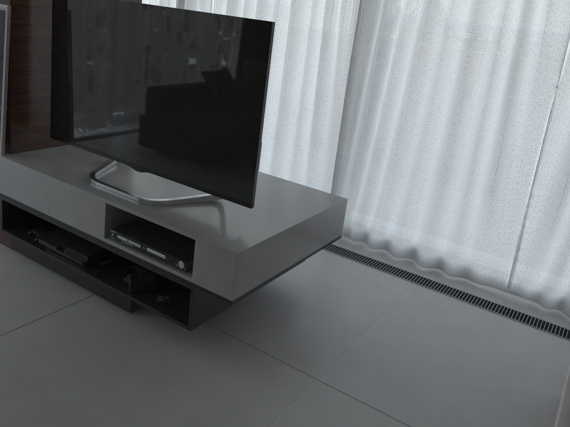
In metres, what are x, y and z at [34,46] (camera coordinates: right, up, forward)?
(-1.20, 0.80, 2.57)

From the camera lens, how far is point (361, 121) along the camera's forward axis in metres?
3.18

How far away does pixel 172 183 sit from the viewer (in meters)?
2.55

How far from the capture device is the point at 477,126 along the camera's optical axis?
9.48ft

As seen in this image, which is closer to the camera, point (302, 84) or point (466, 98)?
point (466, 98)

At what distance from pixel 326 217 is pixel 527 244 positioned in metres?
1.16

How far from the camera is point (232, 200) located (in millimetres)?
2168

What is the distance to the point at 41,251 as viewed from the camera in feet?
8.50

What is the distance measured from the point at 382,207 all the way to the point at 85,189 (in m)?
1.70

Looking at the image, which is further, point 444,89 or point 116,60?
point 444,89

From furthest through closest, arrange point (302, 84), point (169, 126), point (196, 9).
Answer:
point (196, 9)
point (302, 84)
point (169, 126)

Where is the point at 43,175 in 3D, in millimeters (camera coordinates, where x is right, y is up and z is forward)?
(-1077, 168, 2457)

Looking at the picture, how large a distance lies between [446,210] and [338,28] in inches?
48.8

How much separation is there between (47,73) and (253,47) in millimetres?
1293

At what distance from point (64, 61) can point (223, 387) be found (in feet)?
5.30

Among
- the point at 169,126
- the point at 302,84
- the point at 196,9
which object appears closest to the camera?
the point at 169,126

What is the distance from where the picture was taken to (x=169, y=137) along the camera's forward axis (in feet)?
7.47

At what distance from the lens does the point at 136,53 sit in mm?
2265

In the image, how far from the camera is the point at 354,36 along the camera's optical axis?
3.12 metres

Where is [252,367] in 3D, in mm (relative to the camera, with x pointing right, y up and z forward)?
(-125, -587, 2205)

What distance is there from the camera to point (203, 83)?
211 cm

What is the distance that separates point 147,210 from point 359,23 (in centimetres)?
169

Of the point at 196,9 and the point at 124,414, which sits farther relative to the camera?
the point at 196,9
